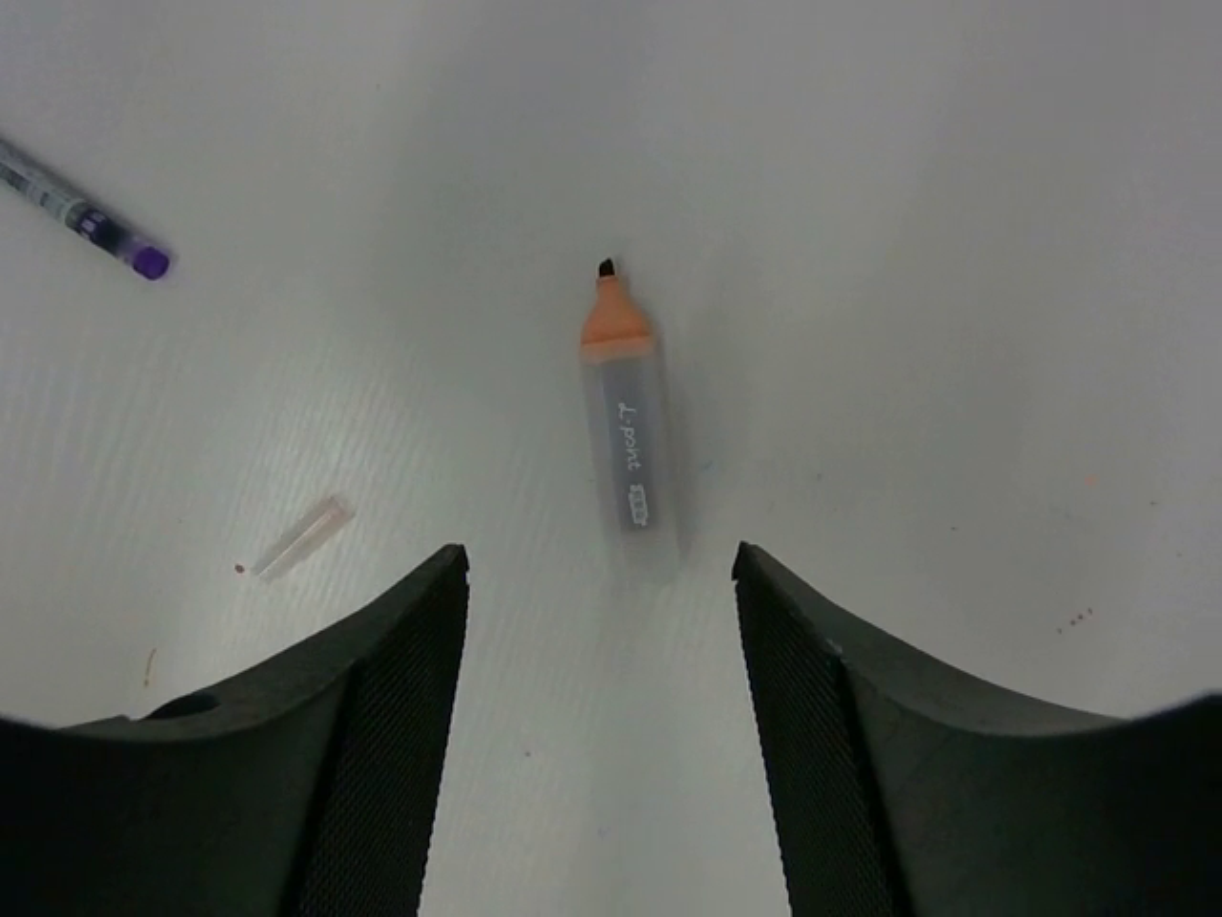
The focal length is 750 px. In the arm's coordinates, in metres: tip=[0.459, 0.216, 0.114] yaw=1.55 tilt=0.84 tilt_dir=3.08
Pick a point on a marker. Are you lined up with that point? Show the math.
Marker: pixel (621, 363)
Where the gripper would land if lowered straight down: (587, 515)
Offset right in the image: about 0.012 m
Offset up in the image: about 0.049 m
Image right, in the arm's axes = (cos(yaw), sin(yaw)) = (cos(1.55), sin(1.55)) = (0.021, 1.000)
Image up, in the arm's axes = (-sin(yaw), cos(yaw)) = (-1.000, 0.021)
Move = offset right * image right + offset up * image up = 0.012 * (0.021, 1.000) + 0.049 * (-1.000, 0.021) = (-0.049, 0.013) m
Target = tip + move = (0.459, 0.216) + (-0.049, 0.013) = (0.410, 0.229) m
Length of the move = sqrt((-0.049)^2 + 0.013^2) = 0.051 m
Lined up (within 0.02 m)? 0.051 >= 0.02, so no
